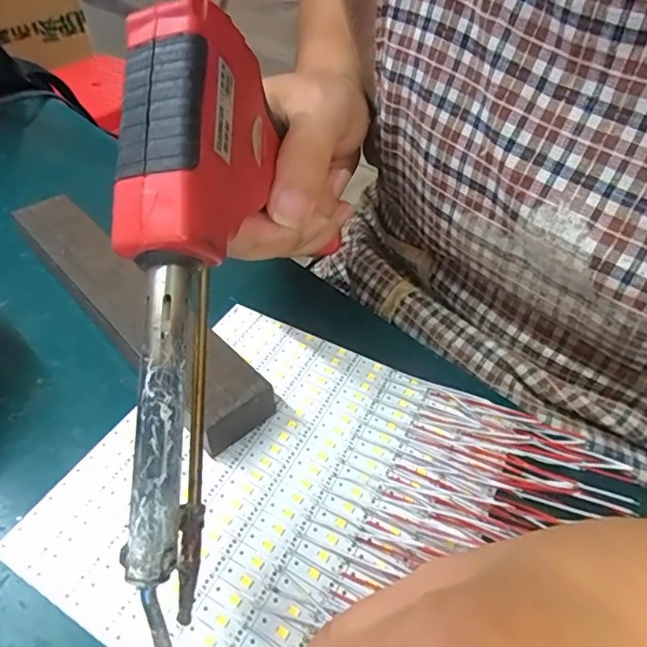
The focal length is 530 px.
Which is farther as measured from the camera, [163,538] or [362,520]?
[362,520]

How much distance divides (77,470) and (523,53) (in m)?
0.218

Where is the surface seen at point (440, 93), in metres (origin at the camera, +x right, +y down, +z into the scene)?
(0.045, -0.089, 0.202)

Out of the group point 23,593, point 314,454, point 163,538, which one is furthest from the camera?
point 314,454

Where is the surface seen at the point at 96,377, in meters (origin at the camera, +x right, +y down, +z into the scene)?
(-0.101, 0.024, 0.231)

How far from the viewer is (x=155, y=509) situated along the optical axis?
139mm

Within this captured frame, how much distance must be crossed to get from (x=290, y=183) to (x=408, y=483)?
12.0 cm

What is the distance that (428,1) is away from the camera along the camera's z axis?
0.193 m

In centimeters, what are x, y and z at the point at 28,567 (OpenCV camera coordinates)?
(-9.7, 8.0, 17.3)

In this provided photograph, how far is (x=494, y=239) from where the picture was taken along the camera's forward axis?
0.213 metres

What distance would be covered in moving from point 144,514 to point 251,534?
5.7 centimetres

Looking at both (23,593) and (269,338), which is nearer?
(23,593)

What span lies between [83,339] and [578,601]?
22.1 cm

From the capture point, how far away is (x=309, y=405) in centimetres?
22.5

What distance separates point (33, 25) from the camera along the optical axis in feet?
4.060

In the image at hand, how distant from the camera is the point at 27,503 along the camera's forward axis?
18.8 cm

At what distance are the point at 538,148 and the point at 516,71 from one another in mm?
27

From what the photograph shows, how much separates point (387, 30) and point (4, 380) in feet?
0.718

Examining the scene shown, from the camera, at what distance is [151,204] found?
0.466 ft

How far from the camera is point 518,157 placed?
185 mm

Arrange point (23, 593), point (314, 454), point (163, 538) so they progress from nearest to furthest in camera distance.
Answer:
point (163, 538)
point (23, 593)
point (314, 454)

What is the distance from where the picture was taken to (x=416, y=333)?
274 millimetres

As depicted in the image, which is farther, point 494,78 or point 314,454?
point 314,454
